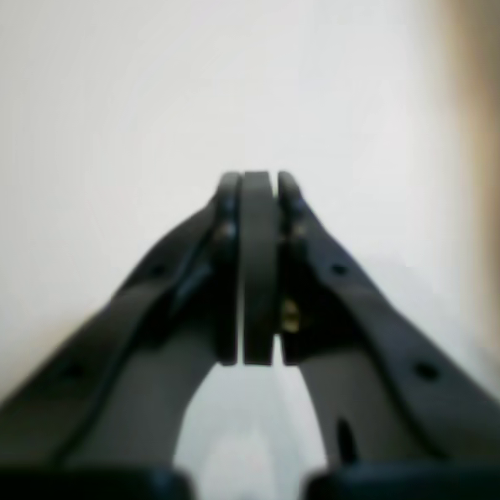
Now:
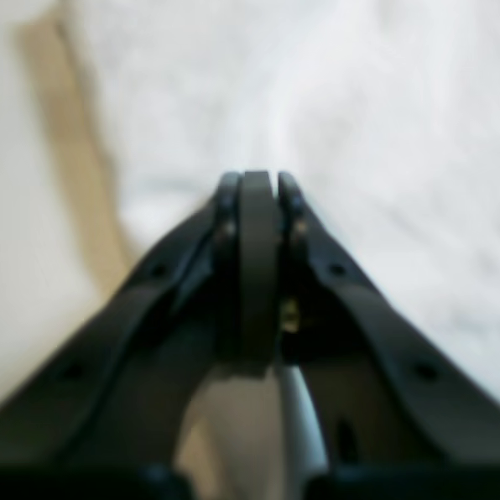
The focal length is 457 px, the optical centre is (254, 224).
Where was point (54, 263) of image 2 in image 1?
[308, 91]
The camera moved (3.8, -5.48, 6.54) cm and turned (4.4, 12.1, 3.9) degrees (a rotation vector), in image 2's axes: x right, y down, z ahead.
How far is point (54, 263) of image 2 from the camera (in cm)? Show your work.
Same point in image 1: (308, 91)
Lens distortion: small
With the camera's turn undone = (308, 91) rotated by (-4.4, -12.1, -3.9) degrees = (203, 128)
Shift in x = 203 − 54 = 149 px
Pixels from centre = 203 − 254 = -51 px
Depth = (focal length × move right − pixels from centre × move ahead) ÷ shift = (457 × 3.8 − (-51) × 6.54) ÷ 149 = (1736.6 − (-333.54)) ÷ 149 = 2070.14 ÷ 149 = 13.9 cm
